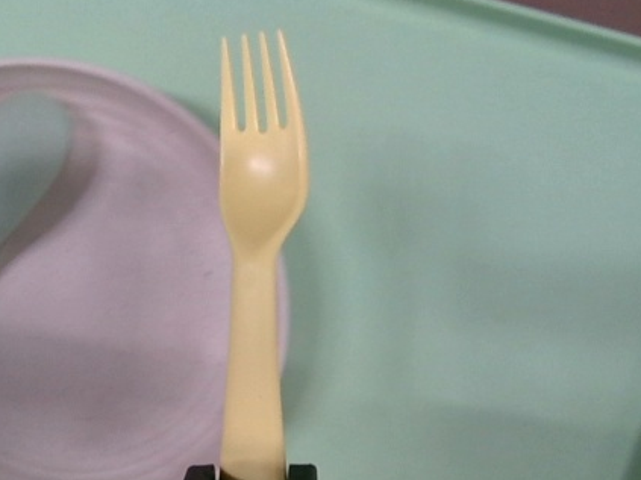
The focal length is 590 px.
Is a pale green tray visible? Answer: Yes
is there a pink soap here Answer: No
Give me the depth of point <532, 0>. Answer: 25.3 cm
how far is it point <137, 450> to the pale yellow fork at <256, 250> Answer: 15.2 cm
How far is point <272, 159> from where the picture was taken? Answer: 15.6 cm
